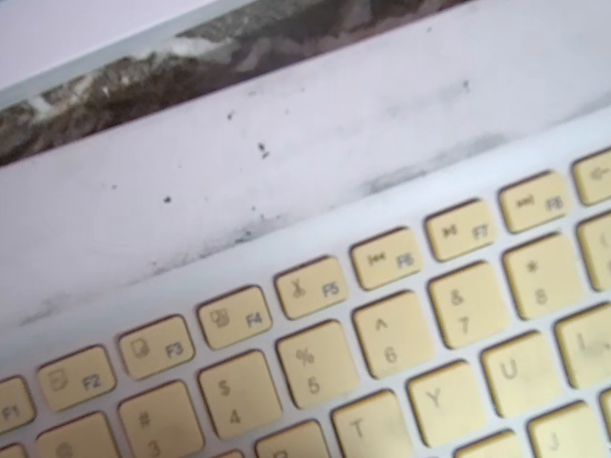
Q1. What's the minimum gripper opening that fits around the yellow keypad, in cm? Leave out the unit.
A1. 1.4

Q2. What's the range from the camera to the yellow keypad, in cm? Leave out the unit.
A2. 10.0

